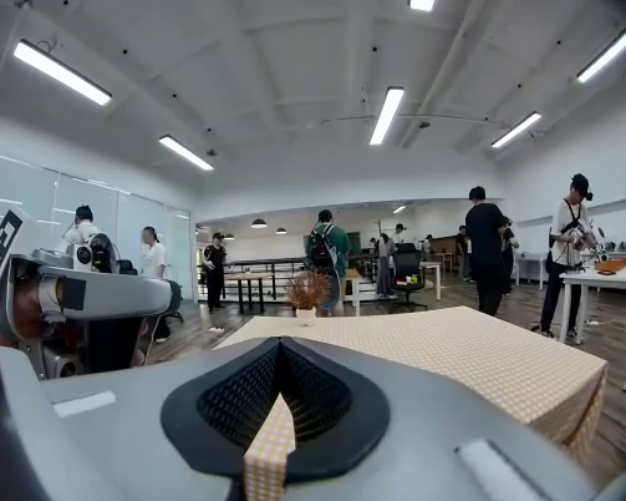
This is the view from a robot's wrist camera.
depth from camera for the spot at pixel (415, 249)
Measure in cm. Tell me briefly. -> Roughly 322 centimeters from the viewpoint.
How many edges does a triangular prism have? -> Nine edges
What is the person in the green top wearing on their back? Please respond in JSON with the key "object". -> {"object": "backpack"}
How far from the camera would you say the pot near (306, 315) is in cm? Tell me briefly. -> About 87 centimeters.
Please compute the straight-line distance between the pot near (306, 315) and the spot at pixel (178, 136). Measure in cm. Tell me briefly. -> Around 413 centimeters.
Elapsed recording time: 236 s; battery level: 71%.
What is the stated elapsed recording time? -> The stated elapsed recording time is 236 s.
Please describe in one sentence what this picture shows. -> The picture shows a wide-angle view of a bright indoor workspace with several people standing about, tables, and robotic equipment in the foreground.
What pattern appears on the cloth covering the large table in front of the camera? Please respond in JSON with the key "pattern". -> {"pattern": "checked"}
